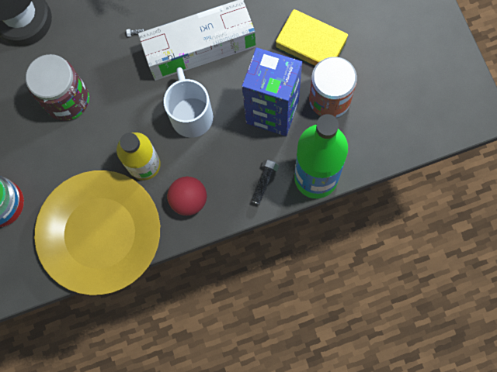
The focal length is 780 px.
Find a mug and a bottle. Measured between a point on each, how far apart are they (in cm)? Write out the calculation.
Mug: at (188, 107), depth ~ 138.1 cm
Bottle: at (320, 158), depth ~ 113.3 cm
Difference across the image ~ 23.4 cm
Depth difference = 138.1 - 113.3 = 24.8 cm
Total distance = sqrt(difference across the image**2 + depth difference**2) = sqrt(23.4**2 + 24.8**2) = 34.1 cm
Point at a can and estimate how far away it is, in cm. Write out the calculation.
Position in the image: (332, 86)
Opposite edges: (310, 84), (354, 89)
Span in pixels = sqrt((354 - 310)**2 + (89 - 84)**2) = 44 px
Physical span ~ 7.2 cm
Depth = focal length * physical span / span in pixels = 780 * 7.2 / 44 = 127.6 cm
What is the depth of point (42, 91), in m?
1.274
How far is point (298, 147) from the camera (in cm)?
116.4
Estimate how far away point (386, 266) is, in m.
2.022
